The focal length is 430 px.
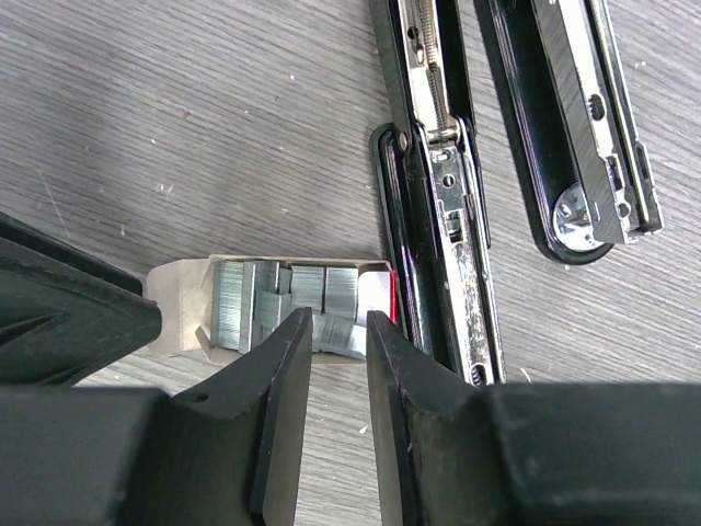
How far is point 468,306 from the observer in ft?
0.494

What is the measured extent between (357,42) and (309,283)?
0.092 meters

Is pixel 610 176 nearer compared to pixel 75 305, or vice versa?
pixel 75 305

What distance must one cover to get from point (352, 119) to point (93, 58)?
94 millimetres

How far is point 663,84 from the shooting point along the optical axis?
17.4cm

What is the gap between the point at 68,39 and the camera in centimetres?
14.8

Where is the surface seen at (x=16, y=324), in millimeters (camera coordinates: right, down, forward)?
(-82, 14, 107)

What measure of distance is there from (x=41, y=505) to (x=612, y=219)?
0.169 meters

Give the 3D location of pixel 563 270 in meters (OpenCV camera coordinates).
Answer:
(0.094, 0.001, 0.184)

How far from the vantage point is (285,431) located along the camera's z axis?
8.6 centimetres

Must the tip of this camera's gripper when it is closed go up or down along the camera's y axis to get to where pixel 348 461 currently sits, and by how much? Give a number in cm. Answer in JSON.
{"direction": "down", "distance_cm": 6.8}

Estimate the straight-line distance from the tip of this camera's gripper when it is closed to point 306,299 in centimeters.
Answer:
2.2

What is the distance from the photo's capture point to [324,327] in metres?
0.168

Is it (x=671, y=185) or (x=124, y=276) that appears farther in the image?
(x=671, y=185)

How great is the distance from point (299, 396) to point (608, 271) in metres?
0.151

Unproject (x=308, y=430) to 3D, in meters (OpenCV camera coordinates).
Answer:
(-0.016, 0.070, 0.184)

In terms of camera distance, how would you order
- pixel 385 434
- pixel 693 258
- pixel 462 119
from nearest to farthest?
pixel 385 434, pixel 462 119, pixel 693 258

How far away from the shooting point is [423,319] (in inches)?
6.67

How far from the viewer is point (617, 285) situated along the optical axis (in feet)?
0.618

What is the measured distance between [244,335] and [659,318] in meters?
0.184

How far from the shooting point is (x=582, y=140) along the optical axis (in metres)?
0.149

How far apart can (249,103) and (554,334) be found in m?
0.160

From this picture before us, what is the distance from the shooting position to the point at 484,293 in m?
0.151

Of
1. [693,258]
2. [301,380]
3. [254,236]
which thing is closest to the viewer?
[301,380]

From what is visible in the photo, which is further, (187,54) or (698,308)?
(698,308)

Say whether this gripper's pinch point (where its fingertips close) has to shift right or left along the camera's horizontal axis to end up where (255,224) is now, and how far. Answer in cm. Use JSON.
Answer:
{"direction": "left", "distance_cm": 3.2}

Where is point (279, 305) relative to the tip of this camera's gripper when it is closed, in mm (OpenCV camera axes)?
(-22, -4, 13)
